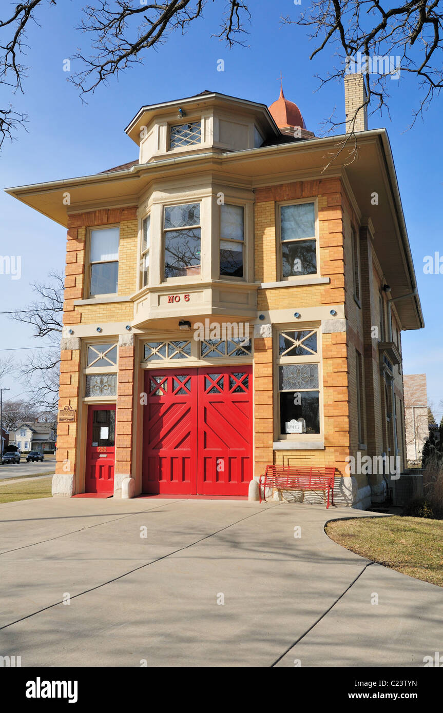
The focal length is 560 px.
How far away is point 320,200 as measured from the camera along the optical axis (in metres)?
13.1

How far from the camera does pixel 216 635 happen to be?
15.1ft

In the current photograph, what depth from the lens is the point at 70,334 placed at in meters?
14.8

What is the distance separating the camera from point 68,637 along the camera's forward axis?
179 inches

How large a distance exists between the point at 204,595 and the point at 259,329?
26.3ft

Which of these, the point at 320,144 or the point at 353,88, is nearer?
the point at 320,144

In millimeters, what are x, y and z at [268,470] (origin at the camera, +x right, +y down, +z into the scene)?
(1047, 2533, 12383)

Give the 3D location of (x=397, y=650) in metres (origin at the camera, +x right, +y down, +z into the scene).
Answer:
(1.39, 2.31, 4.39)

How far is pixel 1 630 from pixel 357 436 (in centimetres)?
995

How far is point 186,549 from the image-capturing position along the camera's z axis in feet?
25.1

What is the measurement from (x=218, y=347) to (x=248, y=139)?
537cm

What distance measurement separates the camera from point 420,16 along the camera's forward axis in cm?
684

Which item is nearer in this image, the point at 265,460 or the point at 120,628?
the point at 120,628

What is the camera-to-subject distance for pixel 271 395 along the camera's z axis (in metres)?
12.6

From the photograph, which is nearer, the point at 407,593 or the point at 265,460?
the point at 407,593

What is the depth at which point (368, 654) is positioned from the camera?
4266 mm

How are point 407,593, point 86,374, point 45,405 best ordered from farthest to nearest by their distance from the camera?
point 45,405 → point 86,374 → point 407,593

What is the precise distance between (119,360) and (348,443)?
6.00 meters

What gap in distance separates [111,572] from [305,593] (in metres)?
2.26

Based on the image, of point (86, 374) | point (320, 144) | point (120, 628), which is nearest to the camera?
point (120, 628)

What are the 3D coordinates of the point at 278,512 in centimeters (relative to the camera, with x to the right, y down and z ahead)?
(107, 292, 1044)

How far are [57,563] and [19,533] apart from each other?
7.59 feet

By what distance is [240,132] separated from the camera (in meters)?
14.1
